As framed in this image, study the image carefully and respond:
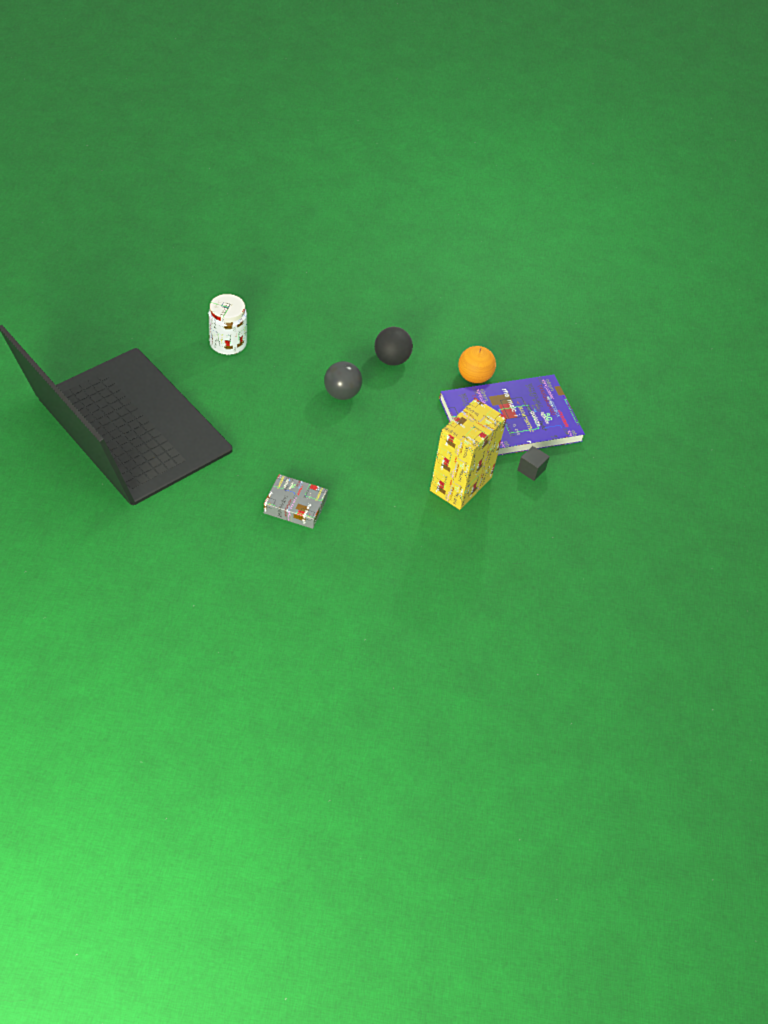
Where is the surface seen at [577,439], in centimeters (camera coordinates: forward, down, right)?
(216.2, -13.5, 36.0)

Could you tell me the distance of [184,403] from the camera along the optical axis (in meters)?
2.122

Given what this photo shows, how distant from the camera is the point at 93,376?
84.35 inches

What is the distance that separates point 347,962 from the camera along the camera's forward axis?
1.548 meters

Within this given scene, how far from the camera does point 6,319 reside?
2.230m

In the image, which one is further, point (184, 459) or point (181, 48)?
point (181, 48)

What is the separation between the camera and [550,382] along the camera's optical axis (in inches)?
87.77

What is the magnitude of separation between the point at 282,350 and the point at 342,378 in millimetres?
184

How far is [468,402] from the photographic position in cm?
217.7

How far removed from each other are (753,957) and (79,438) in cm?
132.1

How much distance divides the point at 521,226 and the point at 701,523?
845mm

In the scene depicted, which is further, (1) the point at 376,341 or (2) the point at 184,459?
(1) the point at 376,341

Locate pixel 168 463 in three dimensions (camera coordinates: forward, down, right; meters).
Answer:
(2.030, -0.085, -0.376)

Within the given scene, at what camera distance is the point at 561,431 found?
215.3 cm

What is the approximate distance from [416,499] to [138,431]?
0.509m

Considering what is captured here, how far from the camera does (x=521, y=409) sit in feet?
7.146

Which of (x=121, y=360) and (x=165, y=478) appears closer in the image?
(x=165, y=478)
